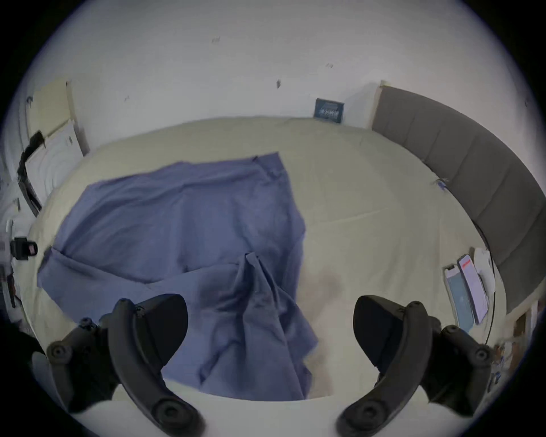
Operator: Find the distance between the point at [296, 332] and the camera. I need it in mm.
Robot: About 161 mm.
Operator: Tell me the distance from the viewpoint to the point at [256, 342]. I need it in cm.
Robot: About 14.2 cm.
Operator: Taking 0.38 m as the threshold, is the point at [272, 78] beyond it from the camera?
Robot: Yes.
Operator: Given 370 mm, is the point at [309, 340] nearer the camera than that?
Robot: Yes.
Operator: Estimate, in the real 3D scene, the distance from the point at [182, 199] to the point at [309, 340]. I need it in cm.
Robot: About 27.2 cm.
